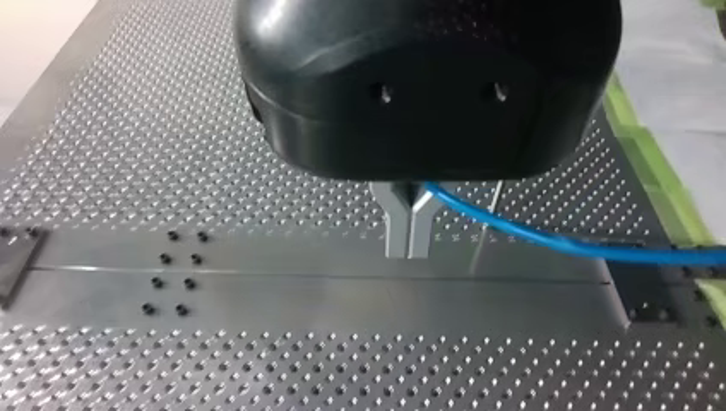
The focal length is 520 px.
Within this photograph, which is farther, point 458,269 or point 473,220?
point 473,220

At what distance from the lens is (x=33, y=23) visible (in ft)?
2.713

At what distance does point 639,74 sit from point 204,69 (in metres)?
0.659

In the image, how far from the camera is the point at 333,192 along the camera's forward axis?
597 millimetres

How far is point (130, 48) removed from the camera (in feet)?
2.587

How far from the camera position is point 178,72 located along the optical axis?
751 mm

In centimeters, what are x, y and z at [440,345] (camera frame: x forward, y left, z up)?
(46.9, -6.5, -11.1)

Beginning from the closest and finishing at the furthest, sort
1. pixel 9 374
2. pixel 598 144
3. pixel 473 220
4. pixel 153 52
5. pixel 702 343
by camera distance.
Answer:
pixel 9 374
pixel 702 343
pixel 473 220
pixel 598 144
pixel 153 52

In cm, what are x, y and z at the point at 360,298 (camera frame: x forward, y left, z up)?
(49.9, 0.8, -7.4)

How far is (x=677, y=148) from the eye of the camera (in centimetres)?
67.8

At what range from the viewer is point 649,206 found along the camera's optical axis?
601 millimetres

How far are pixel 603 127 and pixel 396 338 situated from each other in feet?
1.429

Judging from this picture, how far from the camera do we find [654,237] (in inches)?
22.40

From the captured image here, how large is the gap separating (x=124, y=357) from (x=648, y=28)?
95.9cm

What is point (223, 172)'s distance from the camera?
0.611 m

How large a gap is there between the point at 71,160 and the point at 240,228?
0.236 meters

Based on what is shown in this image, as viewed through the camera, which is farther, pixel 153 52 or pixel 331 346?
pixel 153 52
